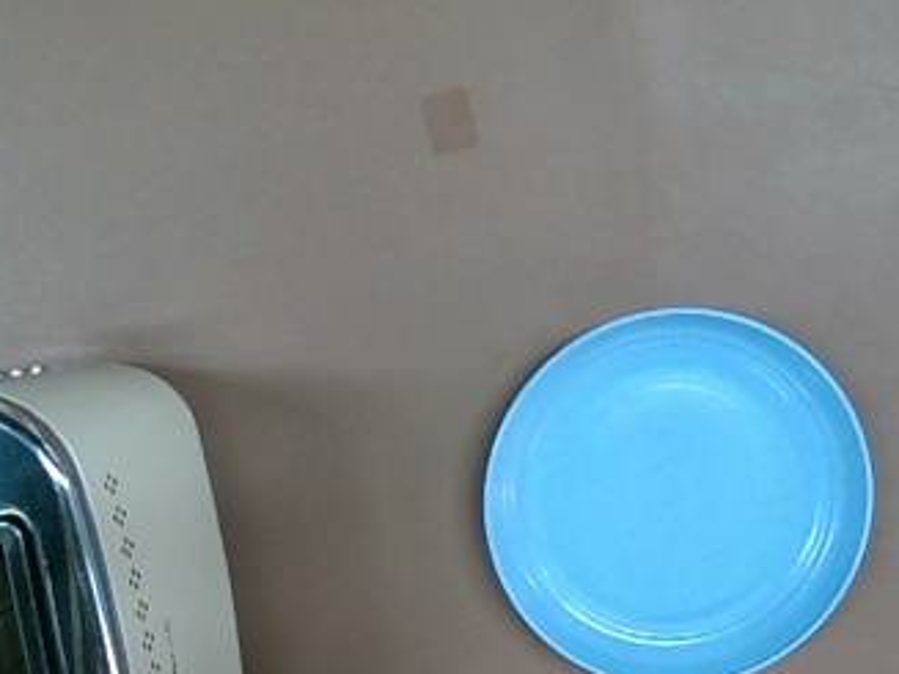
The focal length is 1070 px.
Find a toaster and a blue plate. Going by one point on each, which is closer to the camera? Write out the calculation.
Toaster: at (28, 507), depth ≈ 38.8 cm
Blue plate: at (683, 477), depth ≈ 55.8 cm
Compare the depths: 38.8 < 55.8
Answer: toaster
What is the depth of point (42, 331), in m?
0.56
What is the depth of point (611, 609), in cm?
57.0
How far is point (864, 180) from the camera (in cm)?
53.8
